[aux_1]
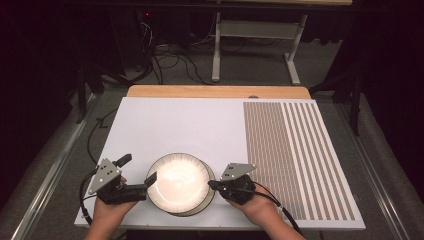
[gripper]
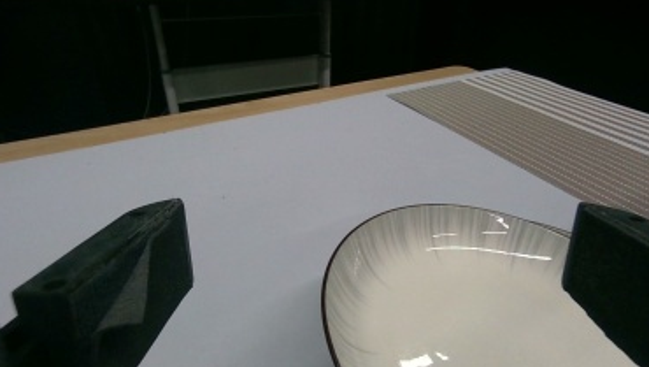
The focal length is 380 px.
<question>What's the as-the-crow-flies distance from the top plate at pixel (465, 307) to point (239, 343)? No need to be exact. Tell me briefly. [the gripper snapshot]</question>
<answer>Roughly 13 cm.</answer>
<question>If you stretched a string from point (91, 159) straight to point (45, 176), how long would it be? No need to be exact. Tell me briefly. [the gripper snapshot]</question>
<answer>Looks like 4 cm.</answer>
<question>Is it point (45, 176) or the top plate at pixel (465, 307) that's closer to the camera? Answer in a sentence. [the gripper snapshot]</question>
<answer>The top plate at pixel (465, 307) is closest.</answer>
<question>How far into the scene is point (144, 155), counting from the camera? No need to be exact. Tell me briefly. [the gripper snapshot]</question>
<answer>Somewhere near 39 cm.</answer>
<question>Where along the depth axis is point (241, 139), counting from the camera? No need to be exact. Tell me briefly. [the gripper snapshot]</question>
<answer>Somewhere near 43 cm.</answer>
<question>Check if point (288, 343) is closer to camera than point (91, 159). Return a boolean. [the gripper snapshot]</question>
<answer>True</answer>
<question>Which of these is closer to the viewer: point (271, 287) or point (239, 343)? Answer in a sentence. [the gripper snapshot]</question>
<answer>Point (239, 343) is in front.</answer>
